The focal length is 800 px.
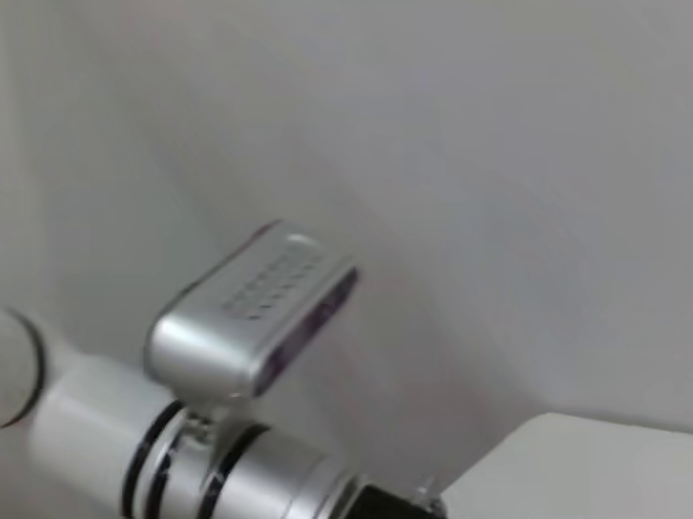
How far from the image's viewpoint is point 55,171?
1.201m

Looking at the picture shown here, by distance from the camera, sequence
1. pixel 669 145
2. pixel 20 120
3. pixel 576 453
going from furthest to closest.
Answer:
pixel 20 120, pixel 576 453, pixel 669 145

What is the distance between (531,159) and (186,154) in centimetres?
71.5

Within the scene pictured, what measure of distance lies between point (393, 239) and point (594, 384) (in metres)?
0.277

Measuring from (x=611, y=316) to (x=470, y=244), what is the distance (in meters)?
0.163

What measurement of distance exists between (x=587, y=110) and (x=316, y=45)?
1.111ft

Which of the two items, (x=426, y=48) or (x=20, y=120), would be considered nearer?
(x=426, y=48)

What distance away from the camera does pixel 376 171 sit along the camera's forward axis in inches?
34.62

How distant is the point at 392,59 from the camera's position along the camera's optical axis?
74.5 cm

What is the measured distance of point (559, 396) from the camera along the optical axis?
85.5 centimetres

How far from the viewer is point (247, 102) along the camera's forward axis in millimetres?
1030

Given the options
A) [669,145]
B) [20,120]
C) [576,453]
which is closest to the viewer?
[669,145]

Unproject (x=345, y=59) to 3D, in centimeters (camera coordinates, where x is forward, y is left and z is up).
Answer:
(80.4, 0.1, 20.2)

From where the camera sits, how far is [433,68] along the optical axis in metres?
0.705

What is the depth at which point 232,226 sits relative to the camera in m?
1.295

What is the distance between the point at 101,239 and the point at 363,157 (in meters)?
0.533

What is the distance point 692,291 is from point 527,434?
13.07 inches

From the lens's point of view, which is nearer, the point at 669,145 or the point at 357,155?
the point at 669,145

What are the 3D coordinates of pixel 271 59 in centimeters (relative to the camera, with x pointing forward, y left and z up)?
(92.0, 8.6, 23.1)

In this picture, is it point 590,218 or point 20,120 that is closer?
point 590,218

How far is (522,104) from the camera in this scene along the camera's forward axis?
0.642m

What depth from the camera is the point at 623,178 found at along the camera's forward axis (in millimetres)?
600

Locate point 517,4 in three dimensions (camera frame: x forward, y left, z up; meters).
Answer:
(0.584, -0.124, 0.185)
